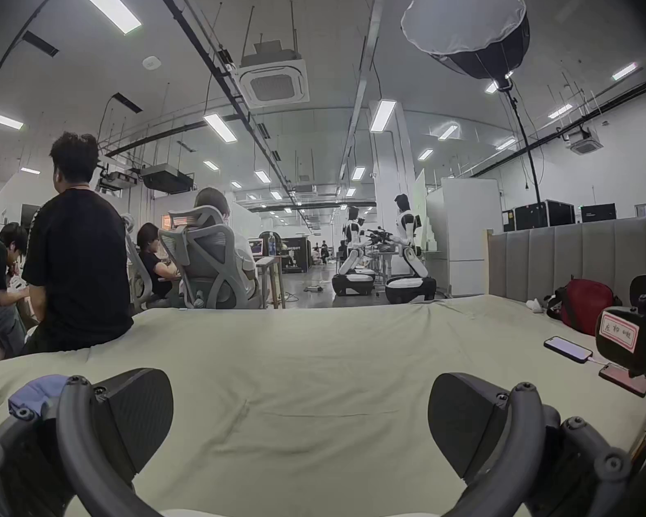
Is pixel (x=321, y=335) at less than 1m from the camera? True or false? True
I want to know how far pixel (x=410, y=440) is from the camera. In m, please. 0.253m from the camera.
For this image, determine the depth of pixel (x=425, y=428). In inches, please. Looks like 10.8in.
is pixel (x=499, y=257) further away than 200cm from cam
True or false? False
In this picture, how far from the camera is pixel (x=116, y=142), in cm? About 458.3cm from the camera.
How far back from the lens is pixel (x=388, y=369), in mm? About 483mm.
